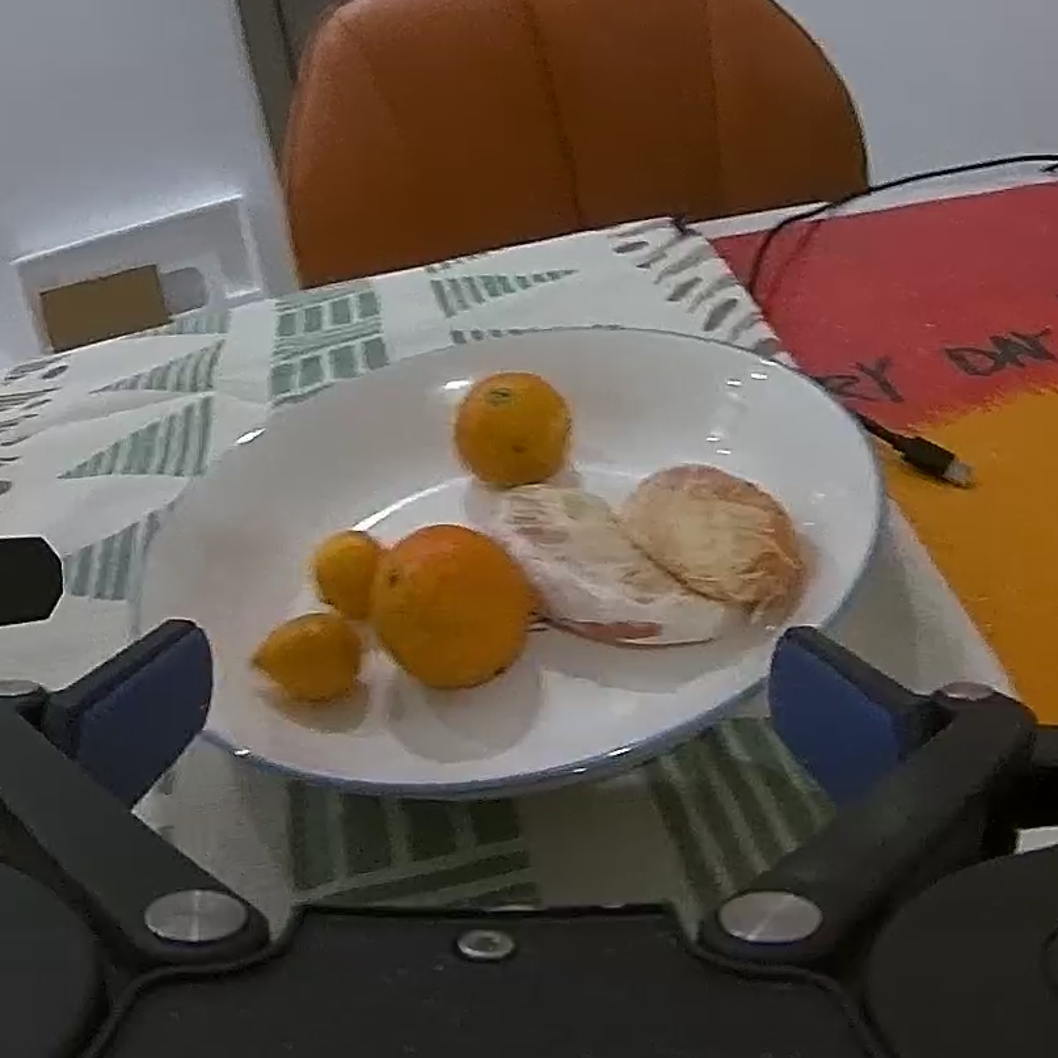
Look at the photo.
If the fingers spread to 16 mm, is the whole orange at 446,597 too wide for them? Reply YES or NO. YES
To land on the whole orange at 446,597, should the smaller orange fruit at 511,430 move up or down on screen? down
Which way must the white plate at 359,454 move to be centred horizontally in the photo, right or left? right
